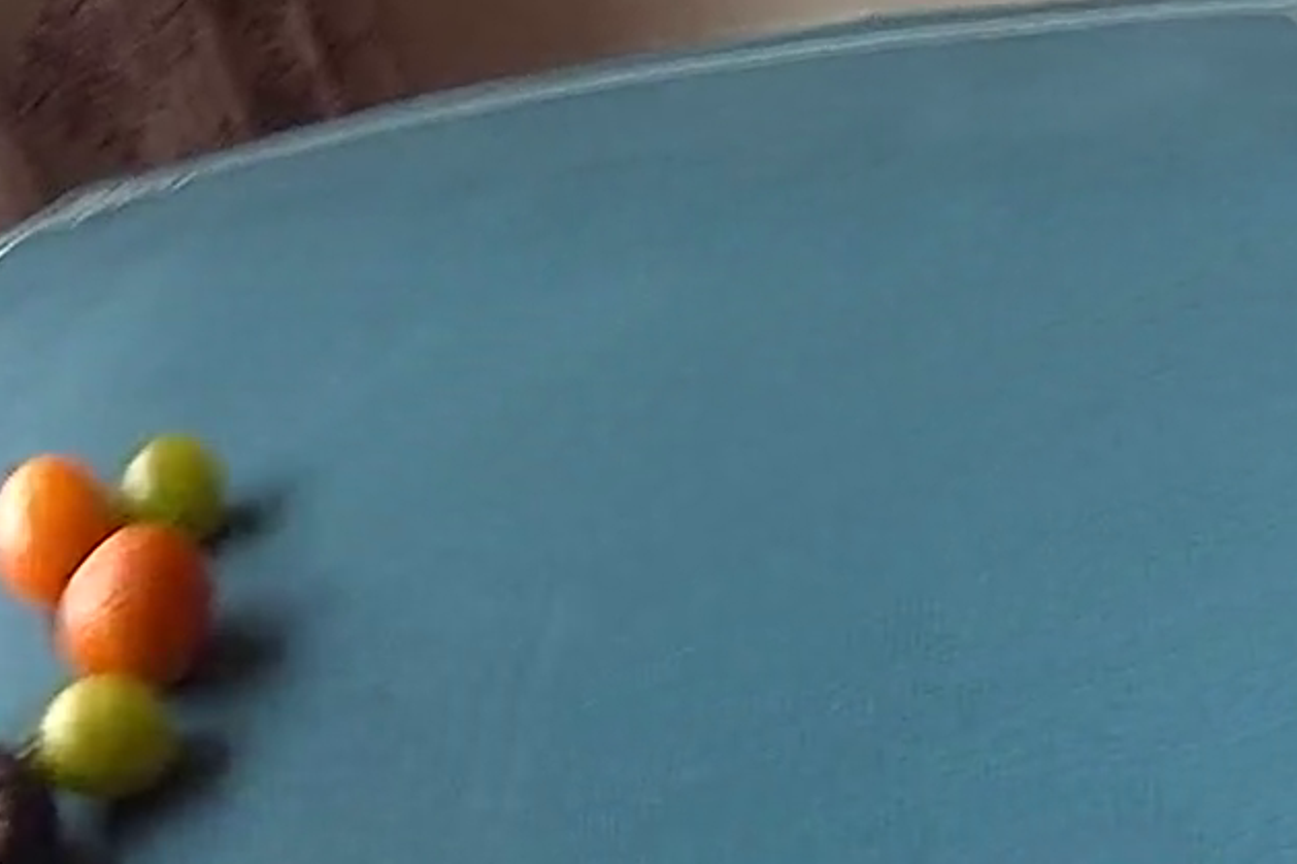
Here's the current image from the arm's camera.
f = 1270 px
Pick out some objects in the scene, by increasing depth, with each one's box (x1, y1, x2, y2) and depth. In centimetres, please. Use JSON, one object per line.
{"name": "green fruit", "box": [33, 674, 181, 800], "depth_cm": 25.2}
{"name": "orange fruit", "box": [56, 524, 212, 687], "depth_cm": 27.1}
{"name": "green fruit", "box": [115, 435, 227, 542], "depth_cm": 32.3}

